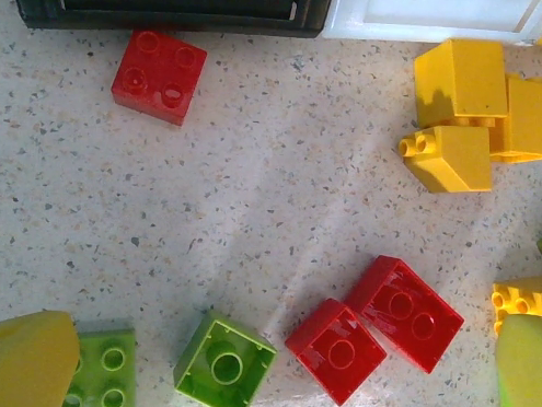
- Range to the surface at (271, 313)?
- approx. 207 mm
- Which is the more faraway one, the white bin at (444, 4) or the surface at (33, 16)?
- the white bin at (444, 4)
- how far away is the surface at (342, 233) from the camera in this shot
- approx. 217 mm
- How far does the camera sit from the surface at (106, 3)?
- approx. 158 mm
